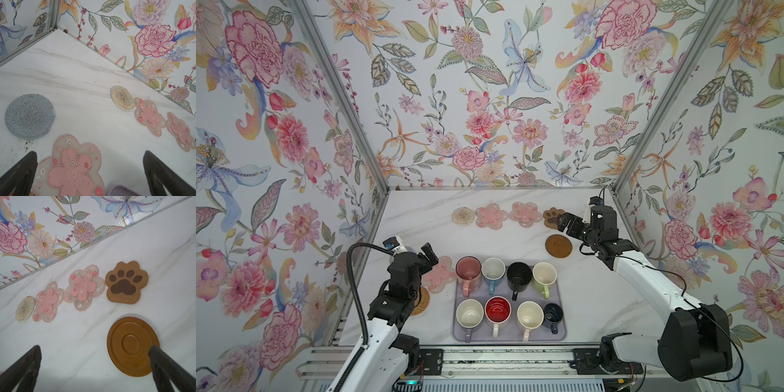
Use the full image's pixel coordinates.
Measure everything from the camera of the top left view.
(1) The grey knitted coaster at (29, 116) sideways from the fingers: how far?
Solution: left 0.141 m
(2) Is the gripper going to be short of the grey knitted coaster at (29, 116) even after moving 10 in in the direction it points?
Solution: no
